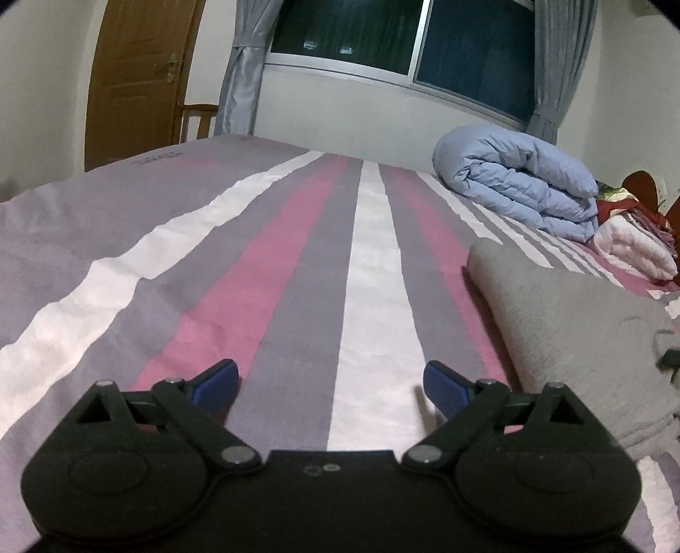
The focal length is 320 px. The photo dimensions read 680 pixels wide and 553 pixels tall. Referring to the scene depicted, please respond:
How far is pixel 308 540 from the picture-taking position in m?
0.04

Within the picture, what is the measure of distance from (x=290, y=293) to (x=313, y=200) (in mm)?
281

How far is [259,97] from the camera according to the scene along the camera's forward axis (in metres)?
1.45

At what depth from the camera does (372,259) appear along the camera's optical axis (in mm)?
318

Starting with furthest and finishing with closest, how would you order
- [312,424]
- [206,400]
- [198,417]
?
[312,424] → [206,400] → [198,417]

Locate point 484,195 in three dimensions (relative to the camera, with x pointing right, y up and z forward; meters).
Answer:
(0.416, 0.265, 0.778)

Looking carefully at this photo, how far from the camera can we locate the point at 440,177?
1.02 metres

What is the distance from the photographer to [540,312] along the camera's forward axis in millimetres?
195

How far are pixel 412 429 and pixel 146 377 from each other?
13.8 cm

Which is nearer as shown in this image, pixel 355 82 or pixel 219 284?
pixel 219 284

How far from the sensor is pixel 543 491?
4.1cm

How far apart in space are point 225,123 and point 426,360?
1623 millimetres

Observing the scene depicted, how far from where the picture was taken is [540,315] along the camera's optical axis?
19.2 centimetres

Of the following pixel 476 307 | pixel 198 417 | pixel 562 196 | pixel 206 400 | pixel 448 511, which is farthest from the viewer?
pixel 562 196

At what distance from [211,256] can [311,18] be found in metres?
1.81

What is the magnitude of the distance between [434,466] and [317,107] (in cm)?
175.7

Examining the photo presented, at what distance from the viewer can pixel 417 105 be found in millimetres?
1469

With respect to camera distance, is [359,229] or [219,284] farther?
[359,229]

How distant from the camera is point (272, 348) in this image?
0.18 metres

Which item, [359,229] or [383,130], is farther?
[383,130]

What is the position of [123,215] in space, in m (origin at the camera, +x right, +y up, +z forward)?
(-0.244, 0.087, 0.302)

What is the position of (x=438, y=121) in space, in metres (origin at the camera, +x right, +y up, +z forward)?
(0.579, 0.934, 1.502)

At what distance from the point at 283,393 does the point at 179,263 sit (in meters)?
0.16
